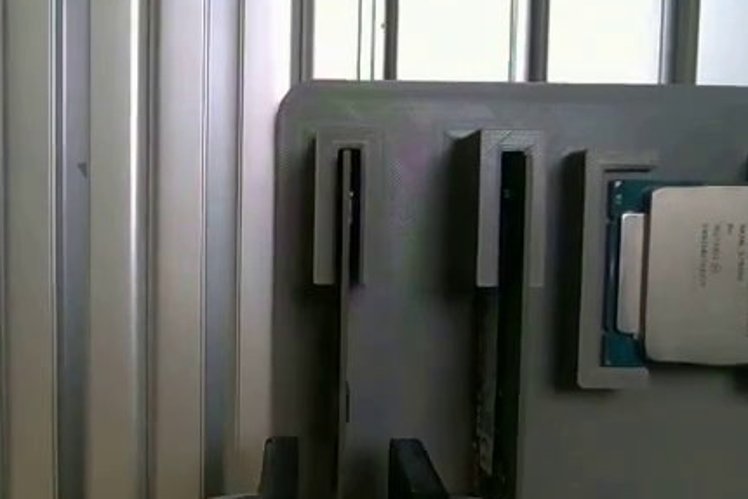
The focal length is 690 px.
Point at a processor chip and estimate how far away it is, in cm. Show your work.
Pixel: (726, 246)
Opposite edges: (721, 363), (729, 186)
Span in the image = √((729 − 721)² + (363 − 186)²) = 177 px
True span ≈ 4.2 cm
Depth = focal length × true span / span in the image = 690 × 4.2 / 177 = 16.4 cm
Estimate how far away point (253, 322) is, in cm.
18.2
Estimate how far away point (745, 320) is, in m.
0.16
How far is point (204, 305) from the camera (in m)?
0.18
